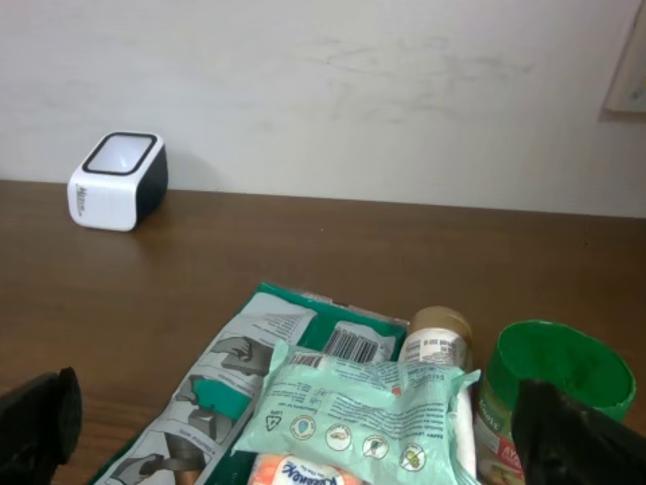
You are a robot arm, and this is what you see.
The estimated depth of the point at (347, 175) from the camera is 24.1 in.
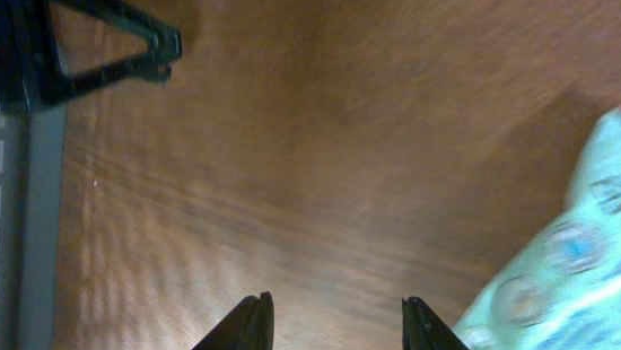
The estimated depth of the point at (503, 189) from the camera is 5.1 in.
